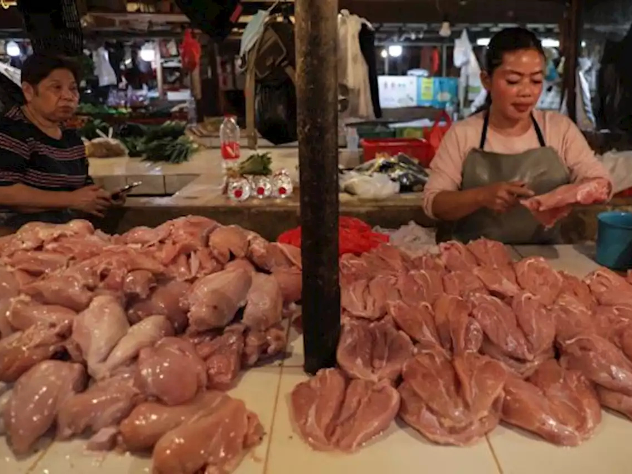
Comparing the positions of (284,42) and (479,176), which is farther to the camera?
(284,42)

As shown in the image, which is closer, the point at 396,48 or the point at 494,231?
the point at 494,231

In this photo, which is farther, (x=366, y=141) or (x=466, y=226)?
(x=366, y=141)

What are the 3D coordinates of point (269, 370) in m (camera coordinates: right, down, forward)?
(-0.16, 0.45, 1.97)

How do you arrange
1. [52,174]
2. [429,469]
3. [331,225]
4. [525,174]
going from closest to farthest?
[429,469] < [331,225] < [525,174] < [52,174]

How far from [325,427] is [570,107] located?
19.5 feet

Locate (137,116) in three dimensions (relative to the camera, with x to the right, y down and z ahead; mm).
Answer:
(-3260, -2203, 10868)

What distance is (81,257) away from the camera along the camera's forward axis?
2254 mm

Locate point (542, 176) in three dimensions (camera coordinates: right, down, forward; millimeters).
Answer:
(1232, -330, 3181)

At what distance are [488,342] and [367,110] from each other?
4993 mm

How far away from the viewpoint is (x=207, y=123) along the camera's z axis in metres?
8.85

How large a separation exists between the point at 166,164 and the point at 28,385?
17.3ft

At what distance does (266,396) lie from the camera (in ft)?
5.97

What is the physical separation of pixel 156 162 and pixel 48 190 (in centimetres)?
317

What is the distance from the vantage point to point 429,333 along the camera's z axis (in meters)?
1.96

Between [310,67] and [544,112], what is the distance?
6.89 ft

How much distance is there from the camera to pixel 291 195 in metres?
4.56

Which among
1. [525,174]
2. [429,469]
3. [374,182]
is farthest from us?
[374,182]

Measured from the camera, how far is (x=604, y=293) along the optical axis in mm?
2186

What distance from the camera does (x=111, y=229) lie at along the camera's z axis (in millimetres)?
4226

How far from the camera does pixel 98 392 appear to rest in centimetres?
168

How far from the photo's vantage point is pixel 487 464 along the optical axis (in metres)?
1.51

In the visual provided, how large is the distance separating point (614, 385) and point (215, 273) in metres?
1.35
